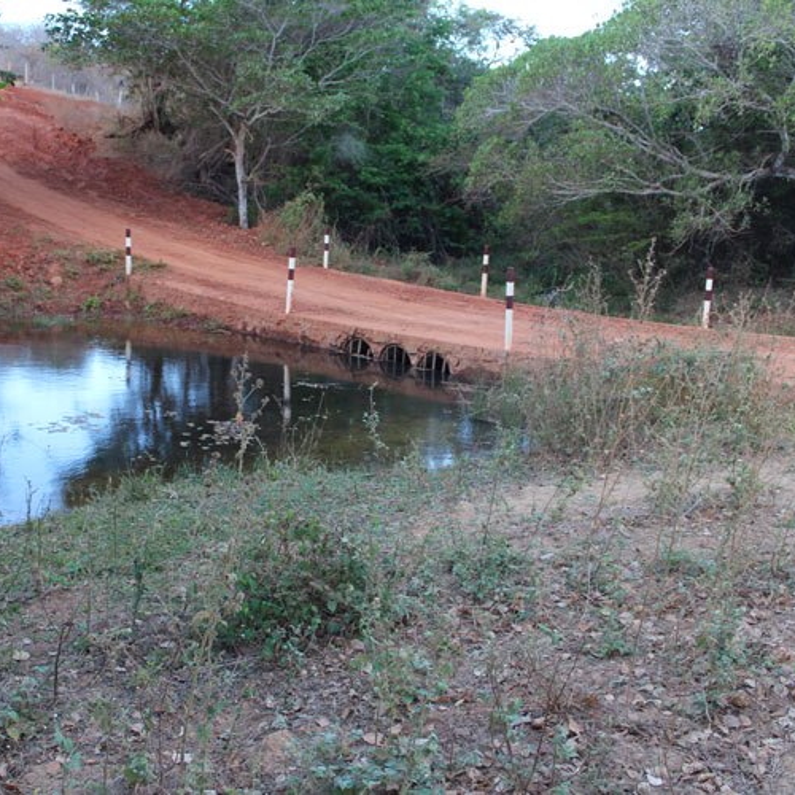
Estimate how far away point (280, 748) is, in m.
2.983
